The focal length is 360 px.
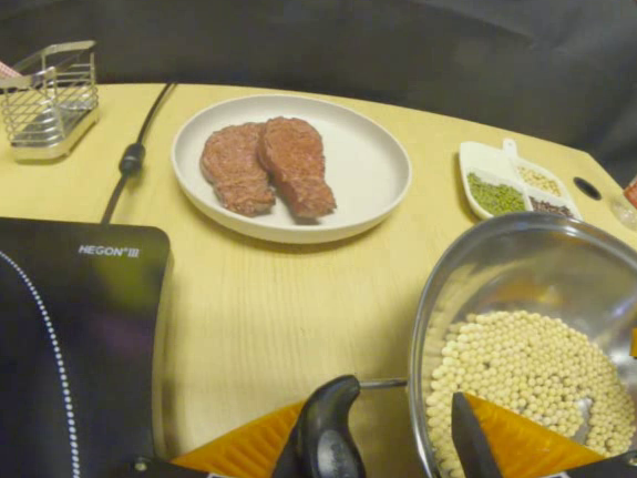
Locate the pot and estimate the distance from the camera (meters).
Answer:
[574, 315], 0.212 meters

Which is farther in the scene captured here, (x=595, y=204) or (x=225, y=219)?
(x=595, y=204)

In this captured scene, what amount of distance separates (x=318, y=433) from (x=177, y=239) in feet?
0.620

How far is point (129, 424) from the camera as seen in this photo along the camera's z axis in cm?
11.2

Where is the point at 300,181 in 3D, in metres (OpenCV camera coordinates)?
(-0.015, -0.050, 0.269)

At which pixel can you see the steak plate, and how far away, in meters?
(368, 168), 0.330 meters

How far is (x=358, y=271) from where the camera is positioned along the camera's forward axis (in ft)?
0.816

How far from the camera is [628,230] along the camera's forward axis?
375 mm

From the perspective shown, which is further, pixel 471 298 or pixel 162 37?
pixel 162 37

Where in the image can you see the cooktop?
(13, 345)

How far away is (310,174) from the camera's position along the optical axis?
0.923ft

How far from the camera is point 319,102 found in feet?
1.182

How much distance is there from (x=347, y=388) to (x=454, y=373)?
3.61 inches

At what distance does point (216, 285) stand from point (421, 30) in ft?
1.471

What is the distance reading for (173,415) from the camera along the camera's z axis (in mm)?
156

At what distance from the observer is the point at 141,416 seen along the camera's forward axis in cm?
11.6

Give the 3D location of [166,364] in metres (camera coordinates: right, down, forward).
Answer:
(-0.089, 0.079, 0.177)

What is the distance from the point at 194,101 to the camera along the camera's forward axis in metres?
0.388

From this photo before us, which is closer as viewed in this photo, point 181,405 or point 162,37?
point 181,405

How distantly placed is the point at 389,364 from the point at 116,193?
0.231 meters
